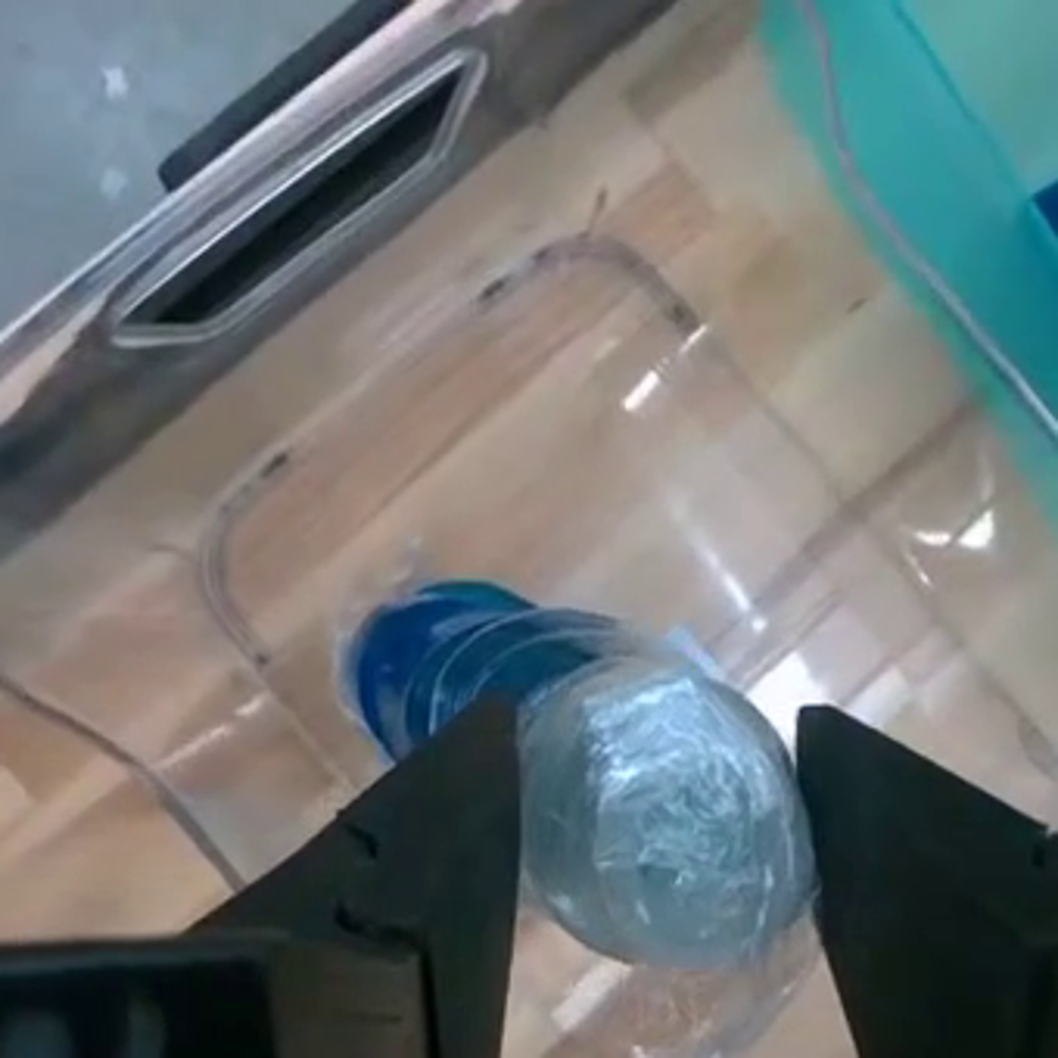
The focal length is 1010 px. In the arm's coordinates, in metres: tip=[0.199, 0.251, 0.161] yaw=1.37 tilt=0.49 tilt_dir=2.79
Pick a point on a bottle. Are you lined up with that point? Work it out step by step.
Bottle: pixel (648, 816)
Going straight down, the gripper lands at: (674, 745)
Gap right in the image ≈ -0.005 m
Gap up in the image ≈ -0.006 m
Image right, in the arm's axes = (cos(yaw), sin(yaw)) = (cos(1.37), sin(1.37)) = (0.199, 0.980)
Image up, in the arm's axes = (-sin(yaw), cos(yaw)) = (-0.980, 0.199)
Move = gap right * image right + gap up * image up = -0.005 * (0.199, 0.980) + (-0.006) * (-0.980, 0.199) = (0.005, -0.006) m
Target = tip + move = (0.199, 0.251) + (0.005, -0.006) = (0.204, 0.245) m
Length of the move = sqrt(0.005^2 + (-0.006)^2) = 0.008 m
Lined up (within 0.02 m)? 0.008 < 0.02, so yes
